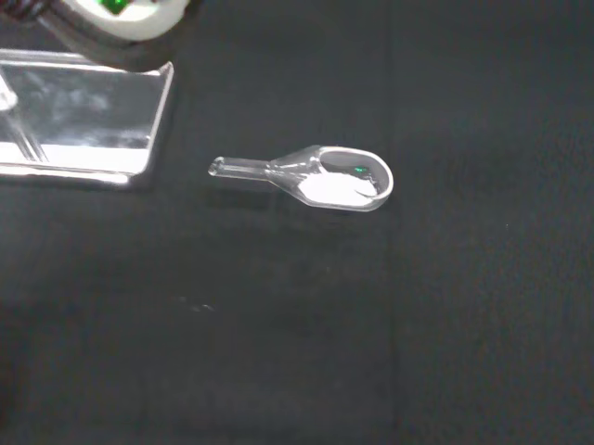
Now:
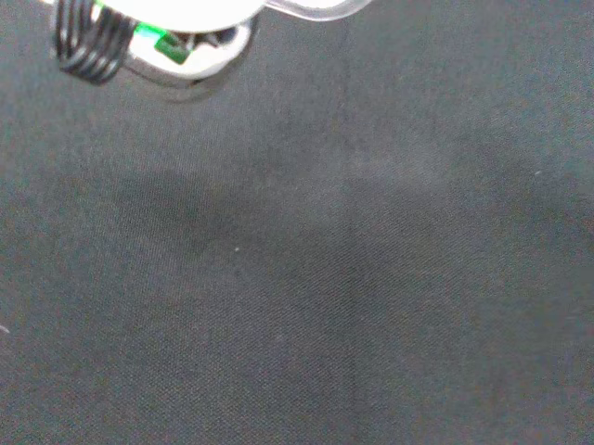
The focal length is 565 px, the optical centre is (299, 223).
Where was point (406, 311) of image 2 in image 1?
[426, 301]
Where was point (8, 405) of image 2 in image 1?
[214, 344]
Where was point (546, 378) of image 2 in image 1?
[509, 340]
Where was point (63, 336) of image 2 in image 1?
[239, 310]
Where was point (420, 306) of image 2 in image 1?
[435, 299]
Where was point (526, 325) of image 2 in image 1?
[499, 311]
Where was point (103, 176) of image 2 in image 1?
[253, 226]
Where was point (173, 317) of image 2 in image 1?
[295, 302]
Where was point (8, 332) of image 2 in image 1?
[211, 308]
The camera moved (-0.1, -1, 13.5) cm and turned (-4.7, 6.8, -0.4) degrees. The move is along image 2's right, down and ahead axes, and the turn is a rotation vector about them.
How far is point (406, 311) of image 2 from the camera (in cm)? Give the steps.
Match in image 1: (426, 301)
Lens distortion: small
Without the rotation = (426, 301) rotated by (4.7, -6.8, 0.4) degrees = (356, 254)
Shift in y = 254 - 311 = -57 px
Pixels from centre = 254 - 223 = 31 px
Depth = (focal length * move down - pixels from centre * move ahead) / shift = (565 * (-1) - 31 * 13.5) / (-57) = (-565 - 418.5) / (-57) = -983.5 / (-57) = 17.3 cm
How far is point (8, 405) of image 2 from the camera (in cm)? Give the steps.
Match in image 1: (214, 344)
Lens distortion: small
Without the rotation = (214, 344) rotated by (4.7, -6.8, 0.4) degrees = (145, 298)
Shift in x = 145 - 8 = 137 px
Pixels from centre = 145 - 299 = -154 px
Depth = (focal length * move right - pixels from centre * move ahead) / shift = (565 * (-0.1) - (-154) * 13.5) / 137 = (-56.5 - (-2079)) / 137 = 2022.5 / 137 = 14.8 cm
